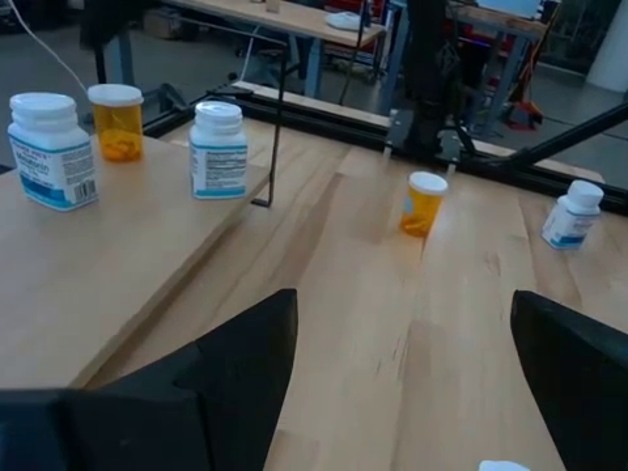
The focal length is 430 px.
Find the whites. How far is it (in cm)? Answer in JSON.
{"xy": [49, 131], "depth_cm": 30.7}
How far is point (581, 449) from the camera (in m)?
0.08
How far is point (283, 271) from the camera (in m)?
0.41
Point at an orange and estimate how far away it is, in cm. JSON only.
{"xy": [115, 118], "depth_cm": 40.2}
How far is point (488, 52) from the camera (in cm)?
265.0
